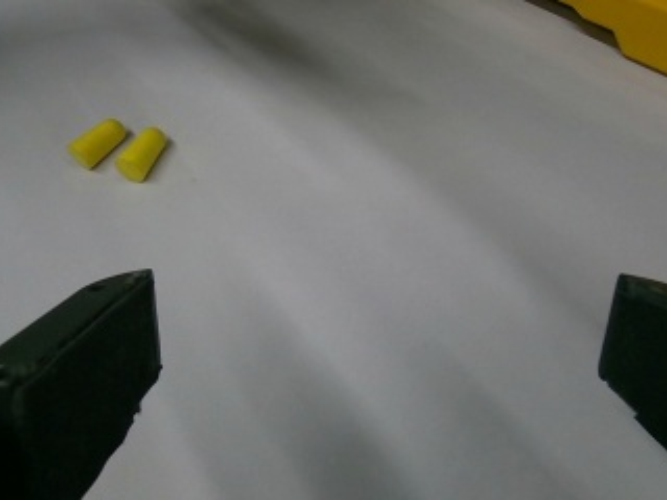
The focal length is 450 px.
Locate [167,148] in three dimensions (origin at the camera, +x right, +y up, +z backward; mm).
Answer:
(-73, 45, -199)

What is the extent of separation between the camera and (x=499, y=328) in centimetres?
13.8

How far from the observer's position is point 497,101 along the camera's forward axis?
0.631ft

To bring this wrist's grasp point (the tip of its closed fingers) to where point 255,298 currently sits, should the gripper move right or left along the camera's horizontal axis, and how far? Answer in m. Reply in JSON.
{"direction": "left", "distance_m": 0.035}

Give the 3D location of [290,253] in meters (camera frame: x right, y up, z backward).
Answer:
(-0.015, -0.001, -0.162)

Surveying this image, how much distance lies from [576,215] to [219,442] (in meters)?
0.138

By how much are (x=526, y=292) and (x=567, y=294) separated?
0.041 ft

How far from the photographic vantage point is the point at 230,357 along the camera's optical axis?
0.143 metres

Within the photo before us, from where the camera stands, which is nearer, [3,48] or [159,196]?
[159,196]

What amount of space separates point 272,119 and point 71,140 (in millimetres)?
96

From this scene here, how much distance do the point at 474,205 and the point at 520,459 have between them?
0.279 feet

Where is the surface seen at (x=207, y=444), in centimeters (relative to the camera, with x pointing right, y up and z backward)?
(-3.6, -5.6, -12.9)

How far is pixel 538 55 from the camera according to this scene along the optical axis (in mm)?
205

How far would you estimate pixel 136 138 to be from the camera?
20.6 centimetres

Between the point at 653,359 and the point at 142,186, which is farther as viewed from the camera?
the point at 142,186

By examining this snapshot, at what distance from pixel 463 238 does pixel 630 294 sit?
8.4 cm

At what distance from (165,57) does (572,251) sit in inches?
8.49

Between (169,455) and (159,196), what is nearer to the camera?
(169,455)

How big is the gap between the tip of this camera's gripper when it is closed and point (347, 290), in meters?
0.039

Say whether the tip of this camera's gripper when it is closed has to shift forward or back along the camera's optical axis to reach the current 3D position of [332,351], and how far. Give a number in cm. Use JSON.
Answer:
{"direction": "forward", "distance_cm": 2.8}

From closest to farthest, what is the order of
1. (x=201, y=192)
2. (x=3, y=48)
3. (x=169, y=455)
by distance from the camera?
(x=169, y=455) → (x=201, y=192) → (x=3, y=48)

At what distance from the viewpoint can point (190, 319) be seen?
0.498 ft

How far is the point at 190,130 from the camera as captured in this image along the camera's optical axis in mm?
204

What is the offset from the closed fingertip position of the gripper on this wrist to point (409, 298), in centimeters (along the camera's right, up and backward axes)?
(1.6, -0.7, -3.5)

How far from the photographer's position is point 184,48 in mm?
241

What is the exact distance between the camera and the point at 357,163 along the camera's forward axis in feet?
0.596

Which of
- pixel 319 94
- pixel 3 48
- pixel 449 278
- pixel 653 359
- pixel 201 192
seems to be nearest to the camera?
pixel 653 359
